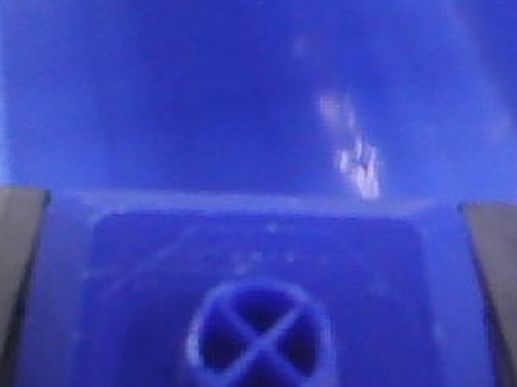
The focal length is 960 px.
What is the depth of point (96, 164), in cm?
34.1
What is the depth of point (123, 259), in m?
0.08
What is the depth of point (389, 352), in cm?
7.8
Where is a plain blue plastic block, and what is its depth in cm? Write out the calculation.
Position in the image: (267, 368)
Opposite edges: (20, 379), (490, 379)
Apparent span = 490 - 20 = 470 px
Actual span ~ 3.8 cm
Distance from the camera = focal length * actual span / apparent span = 960 * 3.8 / 470 = 7.8 cm
